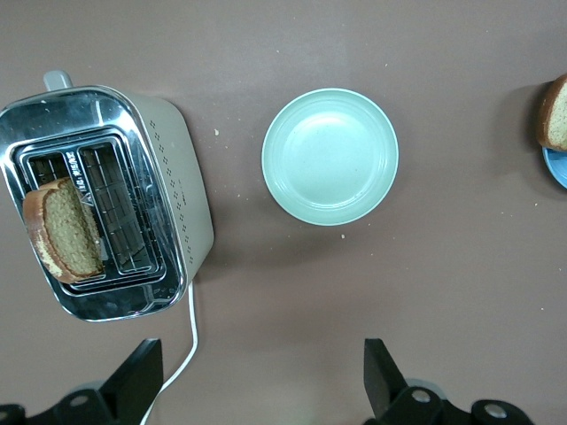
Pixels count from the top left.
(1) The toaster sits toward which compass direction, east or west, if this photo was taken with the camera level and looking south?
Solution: east
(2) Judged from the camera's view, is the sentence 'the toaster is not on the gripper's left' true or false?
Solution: false
